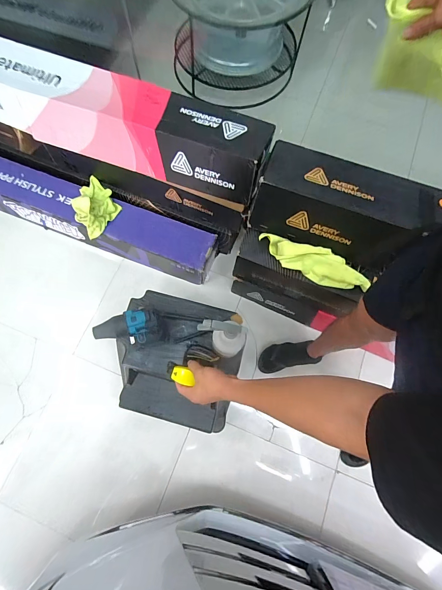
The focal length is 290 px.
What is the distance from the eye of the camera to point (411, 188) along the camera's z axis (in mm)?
912

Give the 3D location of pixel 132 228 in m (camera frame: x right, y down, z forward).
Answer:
(-0.390, -0.293, 1.248)

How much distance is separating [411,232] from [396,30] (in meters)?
0.520

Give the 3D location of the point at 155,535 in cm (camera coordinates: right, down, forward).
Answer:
(-19.2, 69.3, 82.7)

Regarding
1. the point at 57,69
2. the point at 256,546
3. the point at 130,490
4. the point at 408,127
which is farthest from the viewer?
the point at 408,127

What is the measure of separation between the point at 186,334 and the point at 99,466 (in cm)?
73.6

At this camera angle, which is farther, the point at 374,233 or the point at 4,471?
the point at 4,471

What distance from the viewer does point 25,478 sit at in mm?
1121

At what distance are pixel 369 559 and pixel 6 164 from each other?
86.20 inches

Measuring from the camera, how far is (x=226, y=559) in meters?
0.662

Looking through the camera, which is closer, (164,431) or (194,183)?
(194,183)

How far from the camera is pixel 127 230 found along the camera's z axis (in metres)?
1.242

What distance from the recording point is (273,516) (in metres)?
1.130

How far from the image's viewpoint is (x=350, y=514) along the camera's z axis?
109.3 centimetres

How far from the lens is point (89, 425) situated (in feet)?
3.958

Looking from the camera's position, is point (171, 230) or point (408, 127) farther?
point (408, 127)

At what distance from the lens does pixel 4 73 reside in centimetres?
96.6

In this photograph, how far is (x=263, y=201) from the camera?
0.917 meters

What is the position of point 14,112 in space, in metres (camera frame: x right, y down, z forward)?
(-0.780, -0.690, 1.046)

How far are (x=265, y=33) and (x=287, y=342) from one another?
4.756ft

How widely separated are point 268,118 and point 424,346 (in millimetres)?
1792

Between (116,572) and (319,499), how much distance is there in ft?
2.535

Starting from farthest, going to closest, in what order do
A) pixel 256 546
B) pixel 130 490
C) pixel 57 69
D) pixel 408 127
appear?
pixel 408 127, pixel 130 490, pixel 57 69, pixel 256 546
